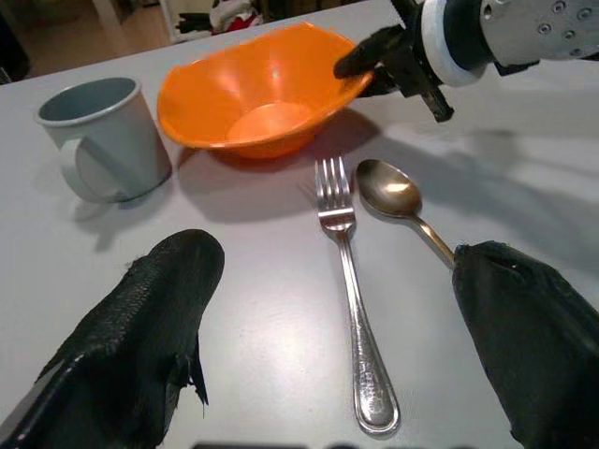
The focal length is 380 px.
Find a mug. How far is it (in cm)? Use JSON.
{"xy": [98, 122], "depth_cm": 27.3}
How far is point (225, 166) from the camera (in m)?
0.341
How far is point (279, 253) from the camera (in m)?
0.259
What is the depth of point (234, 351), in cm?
21.3
